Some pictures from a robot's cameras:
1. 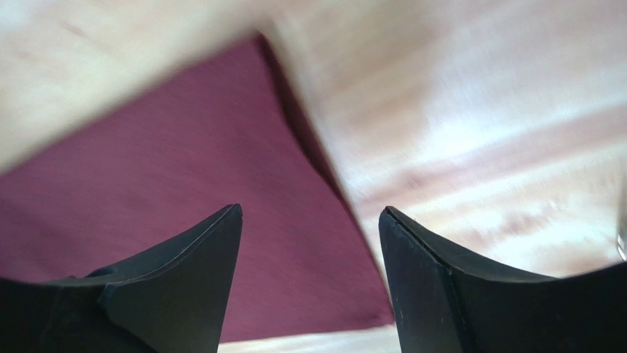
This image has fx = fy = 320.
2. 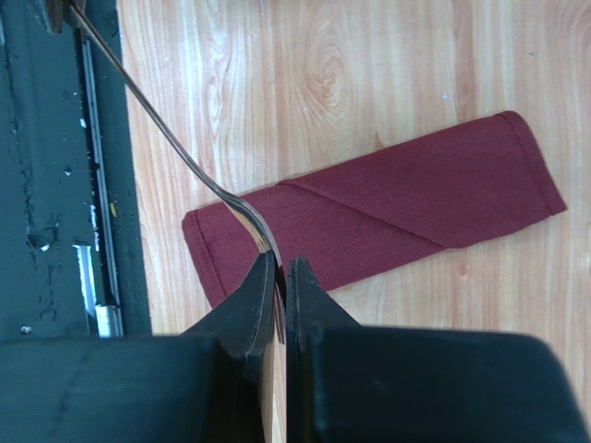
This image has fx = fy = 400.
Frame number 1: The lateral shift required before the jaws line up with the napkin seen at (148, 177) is 5.2 in to the left.
